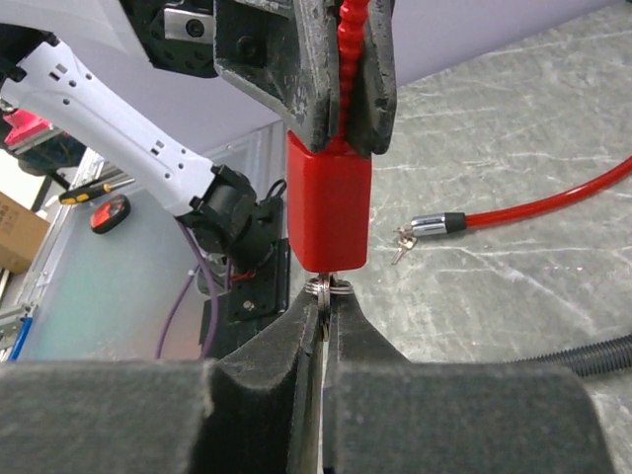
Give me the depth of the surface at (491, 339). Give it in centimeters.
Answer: I'd say 41 cm.
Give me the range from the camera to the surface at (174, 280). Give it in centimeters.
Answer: Maybe 67 cm.
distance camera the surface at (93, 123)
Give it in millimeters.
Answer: Roughly 420 mm from the viewpoint.
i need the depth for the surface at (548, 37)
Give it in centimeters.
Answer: Close to 61 cm.
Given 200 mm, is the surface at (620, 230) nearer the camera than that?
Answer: nope
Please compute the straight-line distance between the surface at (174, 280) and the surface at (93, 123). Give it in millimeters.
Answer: Roughly 301 mm.
